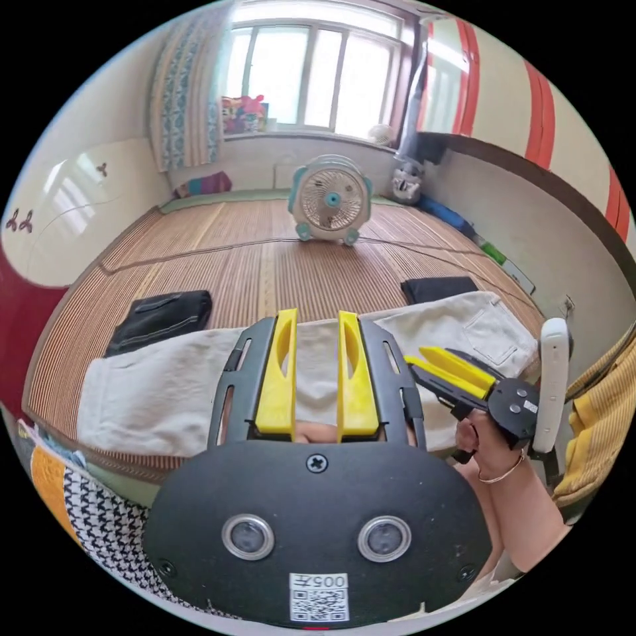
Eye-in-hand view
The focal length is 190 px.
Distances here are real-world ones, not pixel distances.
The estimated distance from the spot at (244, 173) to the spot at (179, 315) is 1.709 m.
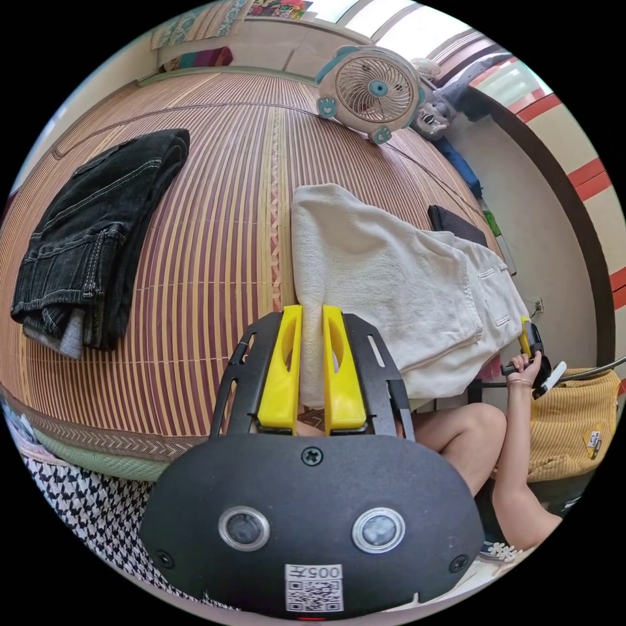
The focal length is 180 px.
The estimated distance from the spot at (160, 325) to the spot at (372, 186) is 0.498 m.
